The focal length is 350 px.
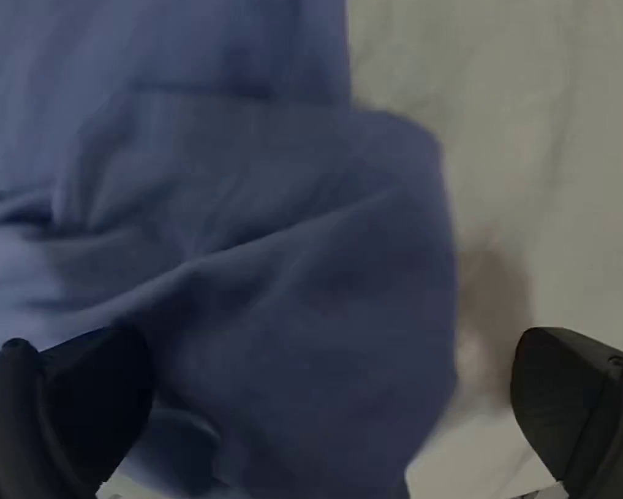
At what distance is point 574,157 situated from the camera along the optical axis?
0.096 m

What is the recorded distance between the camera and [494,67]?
0.329ft

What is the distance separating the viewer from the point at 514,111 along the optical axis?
10.0 centimetres

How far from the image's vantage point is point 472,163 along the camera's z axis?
0.346ft

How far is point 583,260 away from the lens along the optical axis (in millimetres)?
96

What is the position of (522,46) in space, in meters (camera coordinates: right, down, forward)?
(0.080, -0.072, 0.098)

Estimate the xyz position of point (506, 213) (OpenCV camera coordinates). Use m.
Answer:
(0.065, -0.010, 0.104)

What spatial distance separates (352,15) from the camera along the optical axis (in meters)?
0.111

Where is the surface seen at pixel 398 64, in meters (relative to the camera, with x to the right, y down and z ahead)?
(0.032, -0.065, 0.110)

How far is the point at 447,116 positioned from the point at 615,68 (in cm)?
8.2

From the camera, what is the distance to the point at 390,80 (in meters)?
0.111

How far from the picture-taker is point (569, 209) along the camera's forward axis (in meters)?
0.097

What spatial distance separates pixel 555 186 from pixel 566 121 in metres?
0.025

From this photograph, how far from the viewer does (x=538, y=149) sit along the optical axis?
99mm

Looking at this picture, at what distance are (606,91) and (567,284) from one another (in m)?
0.076

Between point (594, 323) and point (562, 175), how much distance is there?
0.054 meters

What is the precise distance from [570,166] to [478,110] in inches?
1.55
